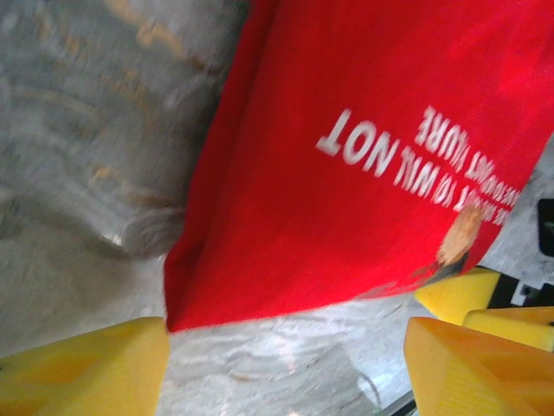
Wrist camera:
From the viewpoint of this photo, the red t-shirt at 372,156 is 3.3 inches away.
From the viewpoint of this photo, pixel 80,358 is 2.8 inches away.
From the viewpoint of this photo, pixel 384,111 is 3.2 inches away.
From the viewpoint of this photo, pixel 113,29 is 2.5 inches away.
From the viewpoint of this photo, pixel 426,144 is 3.7 inches away.
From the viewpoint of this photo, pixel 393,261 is 4.4 inches away.
